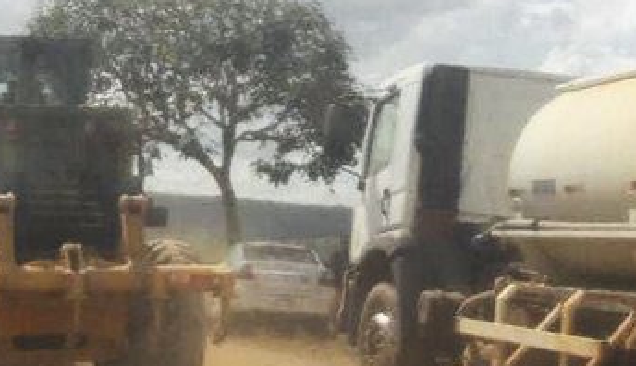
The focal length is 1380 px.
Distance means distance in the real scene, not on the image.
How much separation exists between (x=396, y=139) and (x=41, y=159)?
3303mm

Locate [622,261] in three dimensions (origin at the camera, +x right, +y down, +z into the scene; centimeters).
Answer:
(208, 54, 964)

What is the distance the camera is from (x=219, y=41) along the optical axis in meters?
26.1

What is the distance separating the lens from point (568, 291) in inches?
396

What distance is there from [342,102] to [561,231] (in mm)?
3564

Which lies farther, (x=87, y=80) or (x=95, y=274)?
(x=87, y=80)

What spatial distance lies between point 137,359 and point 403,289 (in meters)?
2.45

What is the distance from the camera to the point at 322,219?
178 ft

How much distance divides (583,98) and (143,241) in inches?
142

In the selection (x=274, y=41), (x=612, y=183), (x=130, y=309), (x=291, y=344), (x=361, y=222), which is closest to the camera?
(x=612, y=183)

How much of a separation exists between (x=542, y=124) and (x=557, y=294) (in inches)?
52.4

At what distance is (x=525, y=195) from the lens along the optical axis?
10.7m

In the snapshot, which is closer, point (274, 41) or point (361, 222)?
point (361, 222)

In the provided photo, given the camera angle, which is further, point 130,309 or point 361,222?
point 361,222

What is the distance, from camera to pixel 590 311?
32.7 feet

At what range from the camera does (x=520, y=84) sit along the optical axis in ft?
41.6

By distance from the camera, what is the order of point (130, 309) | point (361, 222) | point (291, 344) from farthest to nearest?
point (291, 344)
point (361, 222)
point (130, 309)

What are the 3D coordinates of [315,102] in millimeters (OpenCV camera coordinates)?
(-60, -1518, 26227)

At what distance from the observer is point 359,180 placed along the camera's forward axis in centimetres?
1368

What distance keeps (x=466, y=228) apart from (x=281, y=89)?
558 inches

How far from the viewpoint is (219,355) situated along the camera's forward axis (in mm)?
17981

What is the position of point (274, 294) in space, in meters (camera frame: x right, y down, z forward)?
(-0.71, 1.82, 22.45)

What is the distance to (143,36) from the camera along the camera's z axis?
2623 centimetres
